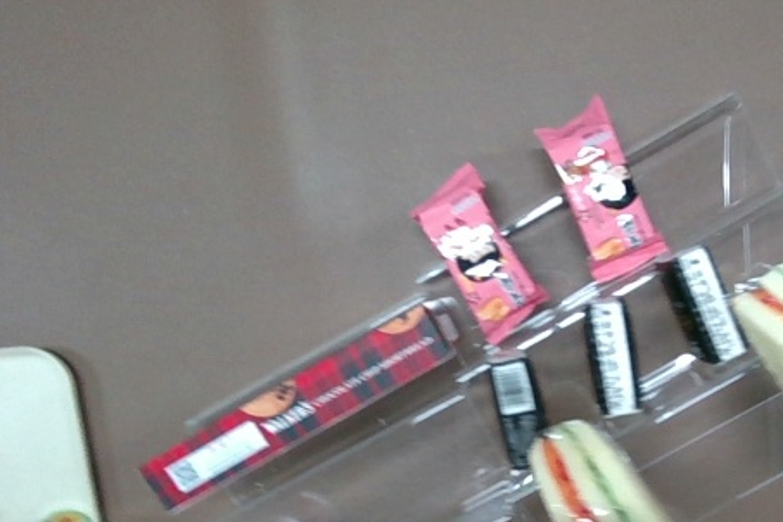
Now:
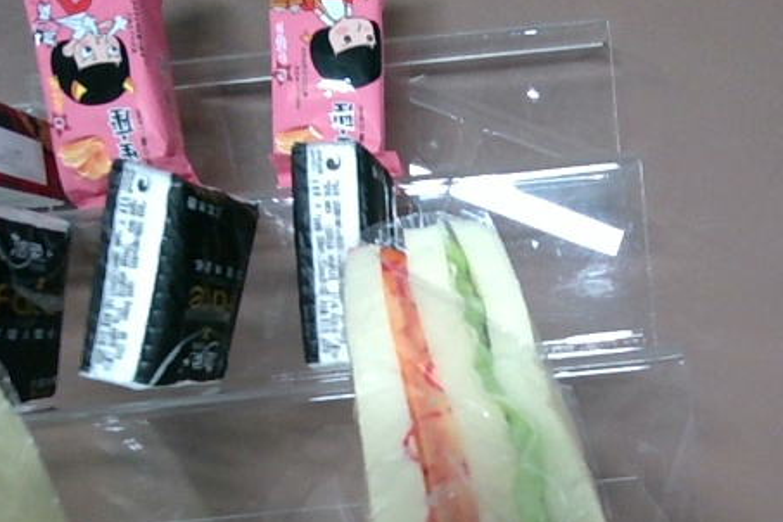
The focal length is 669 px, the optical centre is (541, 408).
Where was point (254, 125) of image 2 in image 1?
[538, 246]
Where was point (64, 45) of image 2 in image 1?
[461, 255]
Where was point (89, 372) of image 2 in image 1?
[609, 414]
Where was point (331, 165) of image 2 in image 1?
[694, 262]
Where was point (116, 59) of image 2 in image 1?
[492, 249]
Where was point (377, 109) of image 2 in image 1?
[643, 212]
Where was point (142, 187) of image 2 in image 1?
[606, 313]
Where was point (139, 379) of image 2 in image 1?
[636, 407]
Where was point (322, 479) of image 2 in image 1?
[660, 439]
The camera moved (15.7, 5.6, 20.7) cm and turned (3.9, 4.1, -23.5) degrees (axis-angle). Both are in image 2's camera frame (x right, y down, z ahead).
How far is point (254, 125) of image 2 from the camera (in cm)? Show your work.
Same point in image 1: (538, 246)
Lens distortion: small
With the camera's turn undone = (538, 246) rotated by (-3.9, -4.1, 23.5) degrees = (547, 295)
Disparity in x = 547 - 254 = 293 px
Pixels from centre = 547 - 541 = 6 px
Depth = (focal length * move right - pixels from centre * move ahead) / disparity = (669 * 15.7 - 6 * 20.7) / 293 = (10503.3 - 124.2) / 293 = 10379.1 / 293 = 35.4 cm
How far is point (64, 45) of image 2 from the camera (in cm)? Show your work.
Same point in image 1: (461, 255)
Lens distortion: small
With the camera's turn undone = (461, 255) rotated by (-3.9, -4.1, 23.5) degrees = (473, 271)
Disparity in x = 473 - 64 = 409 px
Pixels from centre = 473 - 541 = -68 px
Depth = (focal length * move right - pixels from centre * move ahead) / disparity = (669 * 15.7 - (-68) * 20.7) / 409 = (10503.3 - (-1407.6)) / 409 = 11910.9 / 409 = 29.1 cm
